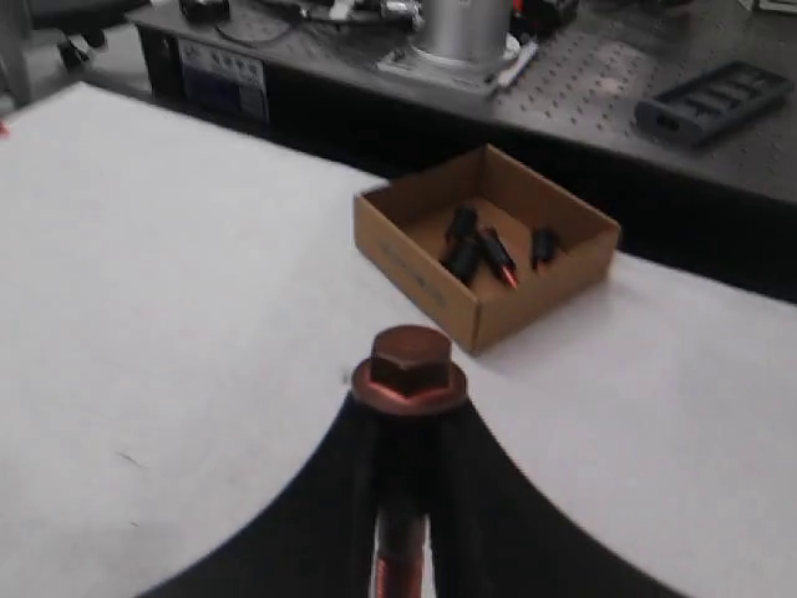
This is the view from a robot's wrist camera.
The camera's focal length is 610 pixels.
Input: If a slot were cut just big enough for the bolt at (411, 355) to pass through lying flat, could the box at (511, 204) also pass through it?
Output: no
Input: If a robot planned a grasp for the bolt at (411, 355) assuming it was the size of the box at (511, 204), would it underestimate or overestimate the object's width?
Output: overestimate
